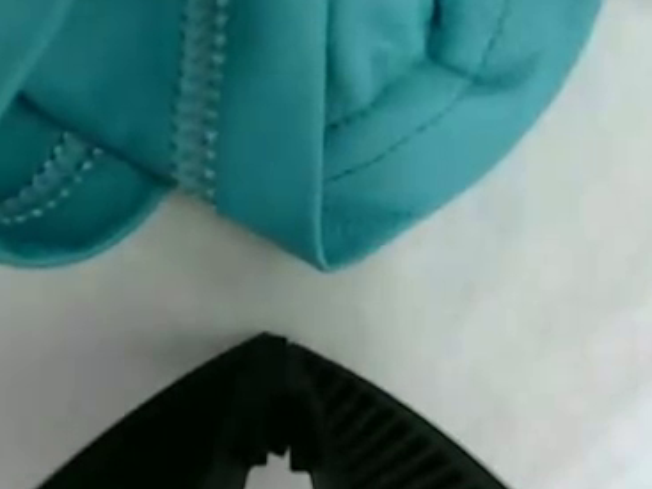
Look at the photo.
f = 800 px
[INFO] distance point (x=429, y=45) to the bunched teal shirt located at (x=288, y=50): 1.8 cm
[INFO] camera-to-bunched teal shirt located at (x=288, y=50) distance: 9.5 cm
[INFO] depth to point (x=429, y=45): 10.0 cm
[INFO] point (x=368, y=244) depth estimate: 10.8 cm
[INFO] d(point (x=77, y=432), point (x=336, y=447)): 4.4 cm
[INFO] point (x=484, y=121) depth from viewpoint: 10.1 cm
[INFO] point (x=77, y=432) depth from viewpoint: 12.2 cm
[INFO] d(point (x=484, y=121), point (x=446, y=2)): 1.5 cm
